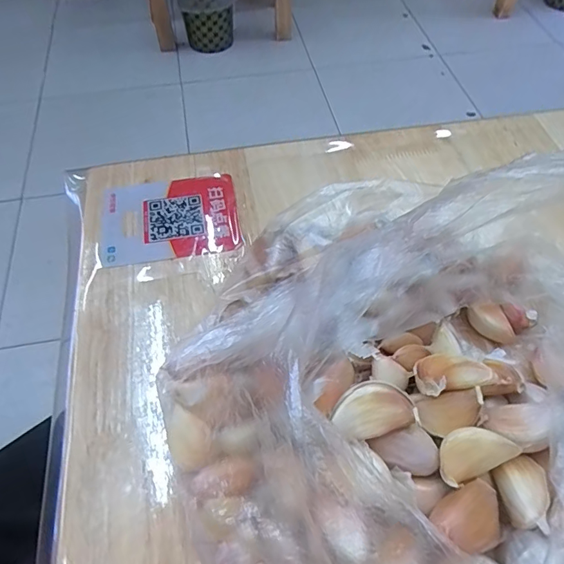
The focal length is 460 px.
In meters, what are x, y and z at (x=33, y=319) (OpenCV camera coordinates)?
(-0.634, 0.096, 1.175)

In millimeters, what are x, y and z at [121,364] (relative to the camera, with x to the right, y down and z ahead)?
(-89, 45, 254)

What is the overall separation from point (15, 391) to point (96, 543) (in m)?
1.04

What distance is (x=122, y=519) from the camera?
20.9 cm

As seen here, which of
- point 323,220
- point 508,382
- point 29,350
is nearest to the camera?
point 508,382

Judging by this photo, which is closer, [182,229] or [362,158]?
[182,229]

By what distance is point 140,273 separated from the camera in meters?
0.29

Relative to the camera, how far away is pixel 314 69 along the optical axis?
1.81 metres

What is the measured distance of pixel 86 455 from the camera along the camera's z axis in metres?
0.23

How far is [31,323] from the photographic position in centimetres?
117.2

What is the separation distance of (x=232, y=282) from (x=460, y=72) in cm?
196.4

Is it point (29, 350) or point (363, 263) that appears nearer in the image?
point (363, 263)

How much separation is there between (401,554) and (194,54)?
6.977 feet

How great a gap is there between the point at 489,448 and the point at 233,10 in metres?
2.10

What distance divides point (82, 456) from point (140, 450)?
2.8 centimetres

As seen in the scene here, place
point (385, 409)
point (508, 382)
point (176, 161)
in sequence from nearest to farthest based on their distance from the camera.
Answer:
point (385, 409), point (508, 382), point (176, 161)

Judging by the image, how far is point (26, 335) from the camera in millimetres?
1150

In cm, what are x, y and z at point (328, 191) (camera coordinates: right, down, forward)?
(2.6, -5.0, 25.2)

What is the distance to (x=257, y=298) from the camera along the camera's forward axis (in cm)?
24.2

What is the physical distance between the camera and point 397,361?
0.22 metres

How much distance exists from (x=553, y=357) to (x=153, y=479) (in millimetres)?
206

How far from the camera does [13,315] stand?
46.40 inches

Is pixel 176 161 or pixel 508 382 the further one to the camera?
pixel 176 161
